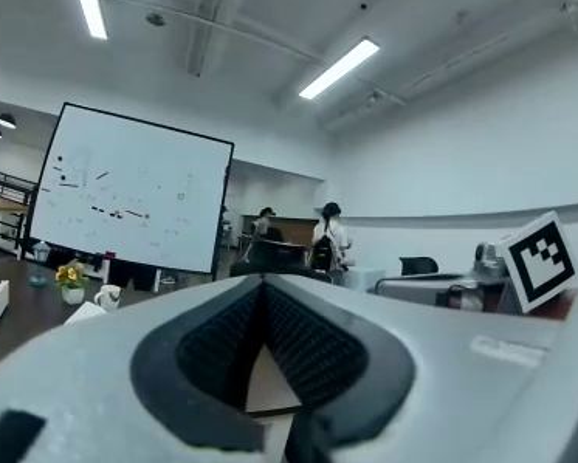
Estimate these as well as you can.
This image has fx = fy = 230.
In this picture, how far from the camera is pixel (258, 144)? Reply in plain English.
Pixel (258, 144) has a depth from the camera of 3.54m.
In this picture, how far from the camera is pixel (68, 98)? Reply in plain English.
Pixel (68, 98) has a depth from the camera of 2.04m.
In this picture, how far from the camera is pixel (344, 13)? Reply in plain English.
Pixel (344, 13) has a depth from the camera of 1.78m.
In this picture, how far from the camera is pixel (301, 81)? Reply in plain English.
Pixel (301, 81) has a depth from the camera of 3.08m.
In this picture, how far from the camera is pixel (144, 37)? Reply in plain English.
Pixel (144, 37) has a depth from the camera of 2.21m.
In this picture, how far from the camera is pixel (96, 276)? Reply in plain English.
Pixel (96, 276) has a depth from the camera of 2.60m.
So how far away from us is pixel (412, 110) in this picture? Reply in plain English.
By my estimate, pixel (412, 110) is 2.84m from the camera.
